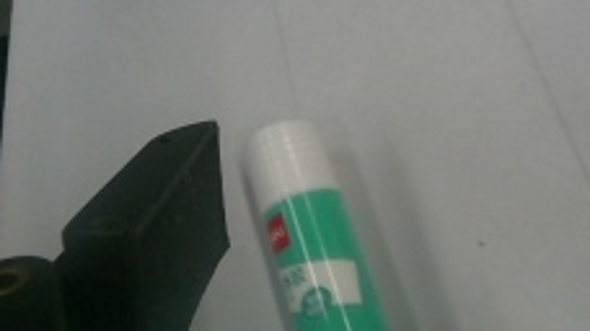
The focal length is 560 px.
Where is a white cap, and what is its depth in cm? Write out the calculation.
Pixel: (288, 164)
Edges: (250, 174), (324, 149)
Span in the image = sqrt((324 - 250)**2 + (174 - 149)**2) = 78 px
Physical span ~ 2.4 cm
Distance from the camera = focal length * physical span / span in the image = 560 * 2.4 / 78 = 17.2 cm
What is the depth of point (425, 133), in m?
0.20
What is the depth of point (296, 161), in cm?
16.8
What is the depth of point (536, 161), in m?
0.19
